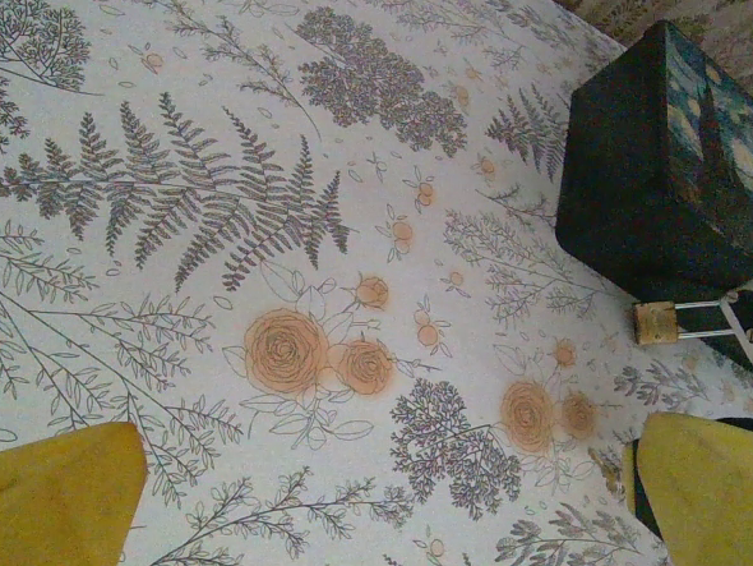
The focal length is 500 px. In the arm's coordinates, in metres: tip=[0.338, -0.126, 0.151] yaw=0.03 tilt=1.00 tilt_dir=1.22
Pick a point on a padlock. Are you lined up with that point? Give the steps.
Padlock: at (656, 322)
Where the gripper would land if lowered vertically: (224, 473)
Gap right in the picture ≈ 0.279 m
Gap up in the picture ≈ 0.097 m
Picture right, in the arm's axes = (cos(yaw), sin(yaw)) = (cos(0.03), sin(0.03)) = (1.000, 0.030)
Picture up, in the arm's axes = (-sin(yaw), cos(yaw)) = (-0.030, 1.000)
Move = gap right × picture right + gap up × picture up = 0.279 × (1.000, 0.030) + 0.097 × (-0.030, 1.000) = (0.276, 0.105) m
New position = tip + move = (0.338, -0.126) + (0.276, 0.105) = (0.614, -0.021) m
Length of the move = √(0.276² + 0.105²) = 0.295 m
Lined up (within 0.02 m)? 0.295 ≥ 0.02, so no
